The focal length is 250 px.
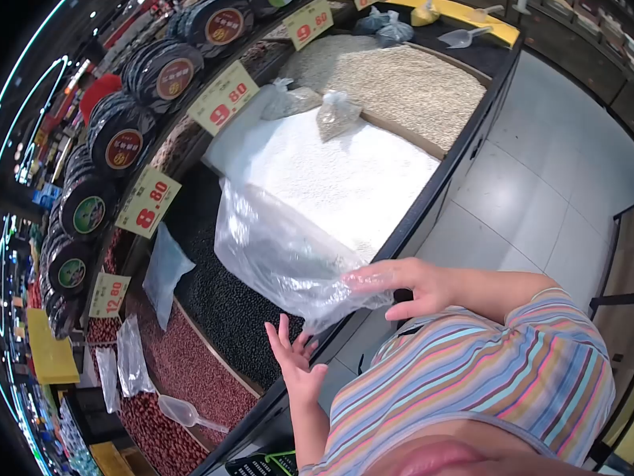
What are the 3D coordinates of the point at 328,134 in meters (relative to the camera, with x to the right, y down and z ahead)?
(0.026, -0.281, 0.624)

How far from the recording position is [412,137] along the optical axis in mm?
599

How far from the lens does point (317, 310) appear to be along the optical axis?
0.30 metres

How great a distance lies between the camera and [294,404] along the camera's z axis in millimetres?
327

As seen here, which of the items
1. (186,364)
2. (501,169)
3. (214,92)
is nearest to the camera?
(214,92)

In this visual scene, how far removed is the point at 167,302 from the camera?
0.68 m

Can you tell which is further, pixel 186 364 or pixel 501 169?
pixel 501 169

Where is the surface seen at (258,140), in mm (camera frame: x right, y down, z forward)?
(-185, -300, 703)

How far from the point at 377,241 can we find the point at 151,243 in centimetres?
81.4

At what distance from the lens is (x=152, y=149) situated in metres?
0.54

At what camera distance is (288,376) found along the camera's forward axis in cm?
33.6

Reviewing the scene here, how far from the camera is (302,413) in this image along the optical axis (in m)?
0.32

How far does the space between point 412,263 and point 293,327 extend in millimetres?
235

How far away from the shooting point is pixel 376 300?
34.8 cm

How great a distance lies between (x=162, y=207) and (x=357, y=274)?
2.202 ft

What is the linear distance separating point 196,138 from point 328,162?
0.57m

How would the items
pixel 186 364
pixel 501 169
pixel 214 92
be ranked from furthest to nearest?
pixel 501 169
pixel 186 364
pixel 214 92

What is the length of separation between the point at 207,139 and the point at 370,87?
61.4cm

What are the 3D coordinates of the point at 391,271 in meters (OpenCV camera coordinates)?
(0.087, 0.039, 0.276)

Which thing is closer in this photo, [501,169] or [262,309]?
[262,309]

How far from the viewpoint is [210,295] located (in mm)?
645

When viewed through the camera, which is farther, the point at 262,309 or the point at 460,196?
the point at 460,196

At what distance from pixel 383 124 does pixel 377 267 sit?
0.50 meters
